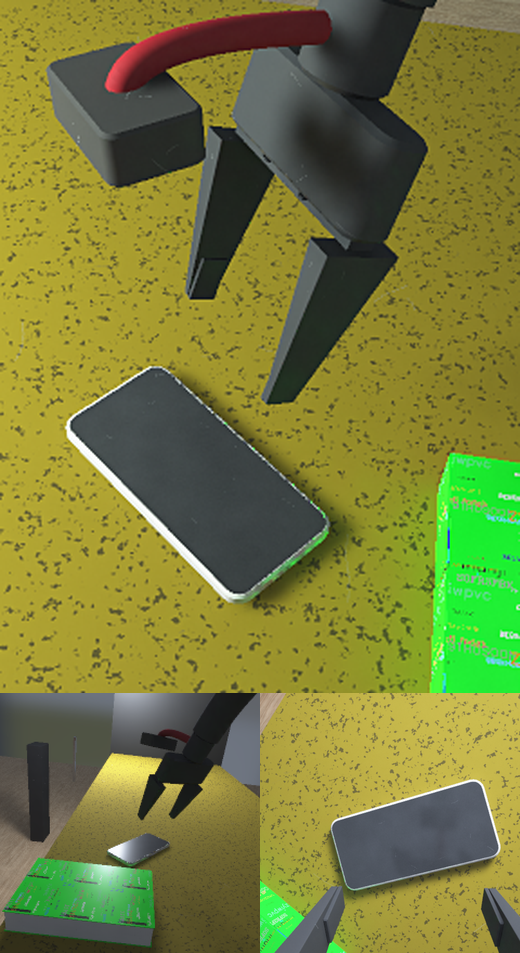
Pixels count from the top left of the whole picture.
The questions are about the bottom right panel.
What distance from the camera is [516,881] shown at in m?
0.203

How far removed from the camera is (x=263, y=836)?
10.02 inches

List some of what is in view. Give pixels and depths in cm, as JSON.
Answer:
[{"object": "phone", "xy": [416, 836], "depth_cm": 21.3}]

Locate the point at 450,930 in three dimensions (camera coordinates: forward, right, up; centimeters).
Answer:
(21.7, 5.7, -10.2)

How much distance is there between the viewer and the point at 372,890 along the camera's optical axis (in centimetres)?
23.1

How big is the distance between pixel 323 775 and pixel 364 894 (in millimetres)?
127

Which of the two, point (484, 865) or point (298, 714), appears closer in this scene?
point (484, 865)

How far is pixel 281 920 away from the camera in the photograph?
0.226 m

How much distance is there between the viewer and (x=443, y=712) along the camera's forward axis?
0.213 meters

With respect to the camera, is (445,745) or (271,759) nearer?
(445,745)

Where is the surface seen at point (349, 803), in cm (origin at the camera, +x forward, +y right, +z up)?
(23.4, -4.0, 2.0)

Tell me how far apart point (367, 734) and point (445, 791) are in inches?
3.73

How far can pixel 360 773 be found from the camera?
231mm

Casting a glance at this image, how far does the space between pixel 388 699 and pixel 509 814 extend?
157 millimetres

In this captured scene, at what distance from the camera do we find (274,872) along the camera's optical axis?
0.253 metres

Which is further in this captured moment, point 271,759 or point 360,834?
point 271,759

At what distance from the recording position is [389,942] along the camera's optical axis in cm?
22.9
